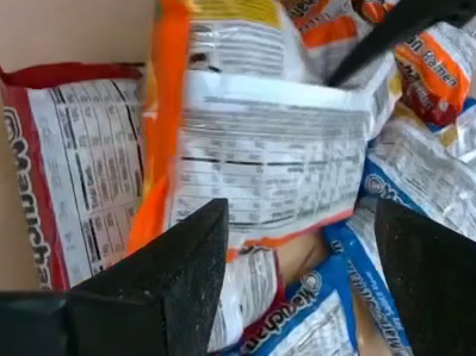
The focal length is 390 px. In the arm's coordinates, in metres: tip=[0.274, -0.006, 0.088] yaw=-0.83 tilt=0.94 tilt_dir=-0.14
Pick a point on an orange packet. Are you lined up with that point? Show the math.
Orange packet: pixel (261, 142)
Spot straight below the gripper: (135, 216)
Offset right in the picture: about 0.019 m
Offset up in the picture: about 0.028 m
Picture right, in the arm's axes = (cos(yaw), sin(yaw)) = (cos(-0.83), sin(-0.83)) = (0.675, -0.738)
Picture up, in the arm's axes = (-sin(yaw), cos(yaw)) = (0.738, 0.675)
Move = offset right * picture right + offset up * picture up = 0.019 * (0.675, -0.738) + 0.028 * (0.738, 0.675) = (0.033, 0.005) m
New position = tip + move = (0.274, -0.006) + (0.033, 0.005) = (0.307, -0.001) m
Length of the move = sqrt(0.033^2 + 0.005^2) = 0.033 m
Lined up (within 0.02 m)? 0.033 >= 0.02, so no
